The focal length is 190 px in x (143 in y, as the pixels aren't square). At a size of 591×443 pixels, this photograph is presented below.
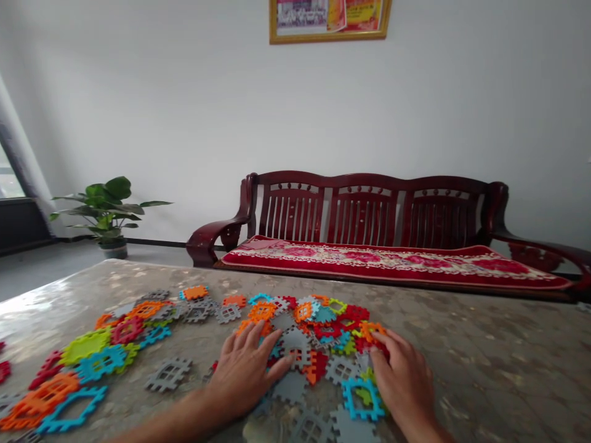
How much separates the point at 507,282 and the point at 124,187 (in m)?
2.471

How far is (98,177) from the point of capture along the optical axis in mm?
1570

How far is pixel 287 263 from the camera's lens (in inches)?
37.41

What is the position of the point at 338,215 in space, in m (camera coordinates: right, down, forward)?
(0.305, -0.051, 1.359)

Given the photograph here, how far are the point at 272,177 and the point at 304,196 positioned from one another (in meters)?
0.304

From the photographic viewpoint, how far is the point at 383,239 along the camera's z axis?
4.450ft

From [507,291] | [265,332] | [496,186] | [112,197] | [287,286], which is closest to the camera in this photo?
[265,332]

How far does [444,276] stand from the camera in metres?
0.858

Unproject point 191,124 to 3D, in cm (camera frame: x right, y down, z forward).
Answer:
(-75.4, -94.3, 142.4)

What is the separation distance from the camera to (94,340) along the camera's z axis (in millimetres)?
386

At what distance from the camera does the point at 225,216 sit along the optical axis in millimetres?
1602

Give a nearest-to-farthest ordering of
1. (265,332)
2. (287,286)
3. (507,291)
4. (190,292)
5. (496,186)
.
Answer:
1. (265,332)
2. (190,292)
3. (287,286)
4. (507,291)
5. (496,186)

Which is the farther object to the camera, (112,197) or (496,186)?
(112,197)

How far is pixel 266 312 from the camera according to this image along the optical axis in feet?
1.503

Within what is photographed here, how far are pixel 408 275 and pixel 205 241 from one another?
0.959m

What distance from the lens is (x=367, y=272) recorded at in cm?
87.3

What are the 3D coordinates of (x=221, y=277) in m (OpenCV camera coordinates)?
(-0.234, 0.236, 0.630)

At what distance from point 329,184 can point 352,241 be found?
0.557 metres

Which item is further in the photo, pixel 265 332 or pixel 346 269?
pixel 346 269

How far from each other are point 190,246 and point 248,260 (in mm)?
285

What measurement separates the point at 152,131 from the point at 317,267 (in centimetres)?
173.8

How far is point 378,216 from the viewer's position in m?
1.341

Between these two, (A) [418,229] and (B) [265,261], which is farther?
(A) [418,229]
